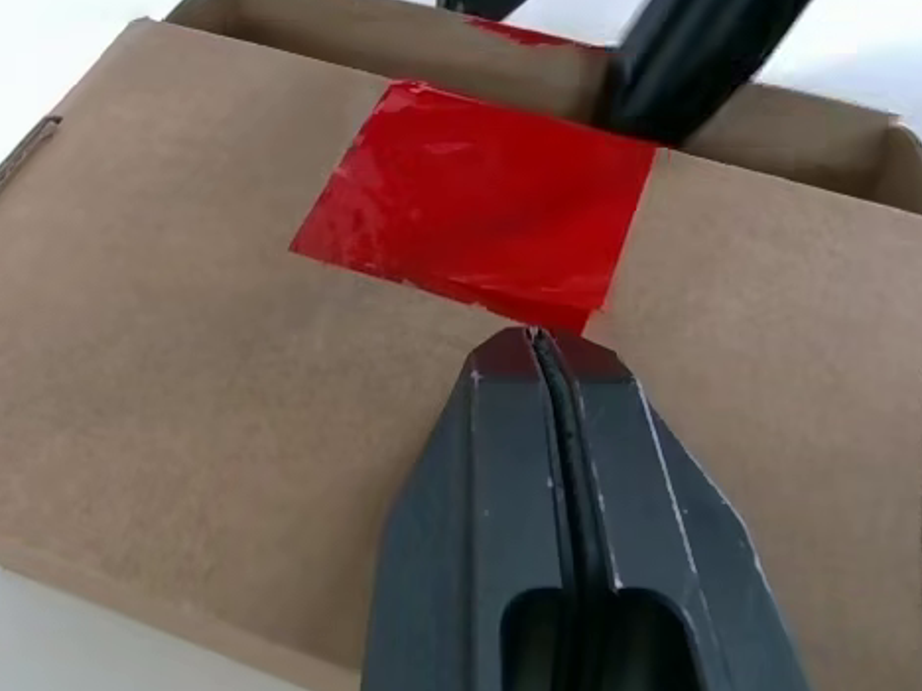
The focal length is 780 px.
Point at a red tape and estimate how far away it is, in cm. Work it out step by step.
Location: (471, 201)
Endpoints: (343, 159), (621, 243)
Span in pixels = √((621 - 343)² + (243 - 159)²) = 290 px
Actual span ≈ 4.7 cm
Depth = focal length · actual span / span in pixels = 780 · 4.7 / 290 = 12.6 cm
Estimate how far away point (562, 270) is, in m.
0.115
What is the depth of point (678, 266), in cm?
11.5
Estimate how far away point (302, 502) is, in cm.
9.4
